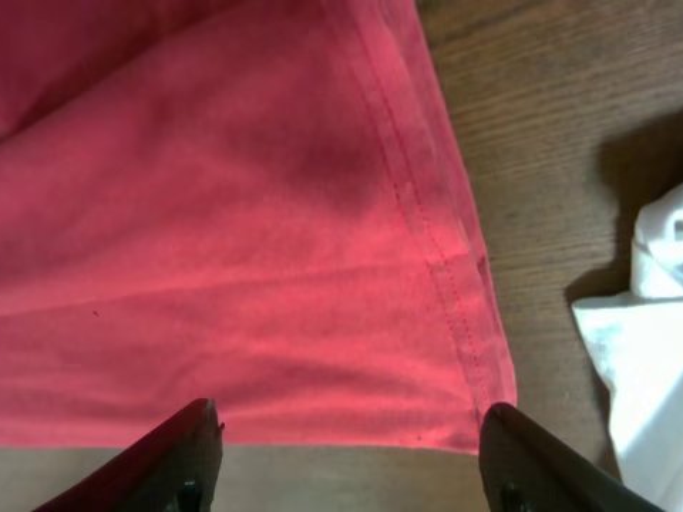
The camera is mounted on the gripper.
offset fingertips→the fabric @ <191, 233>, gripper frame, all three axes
left by 58 mm; up by 8 mm; forward by 84 mm
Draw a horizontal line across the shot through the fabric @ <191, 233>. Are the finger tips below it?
yes
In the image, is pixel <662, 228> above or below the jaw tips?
above
